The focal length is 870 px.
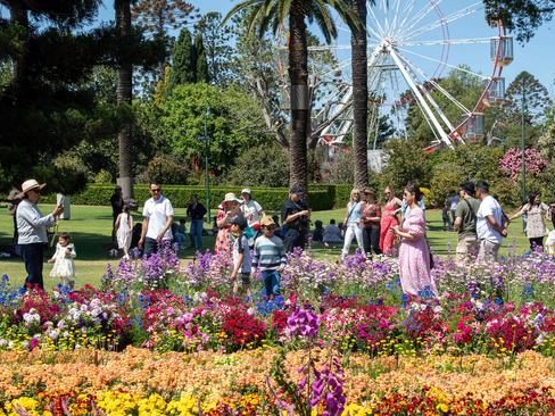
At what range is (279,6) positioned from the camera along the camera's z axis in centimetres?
1886

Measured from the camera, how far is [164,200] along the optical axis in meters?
12.8

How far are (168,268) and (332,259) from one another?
21.6 ft

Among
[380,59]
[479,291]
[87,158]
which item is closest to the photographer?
[479,291]

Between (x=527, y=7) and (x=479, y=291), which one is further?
(x=527, y=7)

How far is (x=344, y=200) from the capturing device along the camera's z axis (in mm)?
50682

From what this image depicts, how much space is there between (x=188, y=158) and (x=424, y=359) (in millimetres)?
53243

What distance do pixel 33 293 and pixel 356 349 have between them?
337 centimetres

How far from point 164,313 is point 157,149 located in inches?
2089

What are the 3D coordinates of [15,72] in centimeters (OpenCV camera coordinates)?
(-612, -317, 2016)

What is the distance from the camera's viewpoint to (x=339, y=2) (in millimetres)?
19362

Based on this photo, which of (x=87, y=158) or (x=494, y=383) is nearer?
(x=494, y=383)

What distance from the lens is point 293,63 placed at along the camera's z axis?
771 inches

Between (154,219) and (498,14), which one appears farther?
(498,14)

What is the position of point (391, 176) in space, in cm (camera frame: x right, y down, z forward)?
(487, -134, 3746)

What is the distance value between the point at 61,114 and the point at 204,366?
1332 centimetres

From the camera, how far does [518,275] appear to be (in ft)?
34.8

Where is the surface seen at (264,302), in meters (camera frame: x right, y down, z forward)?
(-0.13, 0.95, 8.75)

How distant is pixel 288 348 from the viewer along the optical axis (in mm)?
7630

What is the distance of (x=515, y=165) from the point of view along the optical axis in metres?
56.4

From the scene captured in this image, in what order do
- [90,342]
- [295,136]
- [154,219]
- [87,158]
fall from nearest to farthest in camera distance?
[90,342]
[154,219]
[295,136]
[87,158]

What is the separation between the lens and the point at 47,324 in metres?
7.95

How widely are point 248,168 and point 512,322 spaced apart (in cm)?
4440
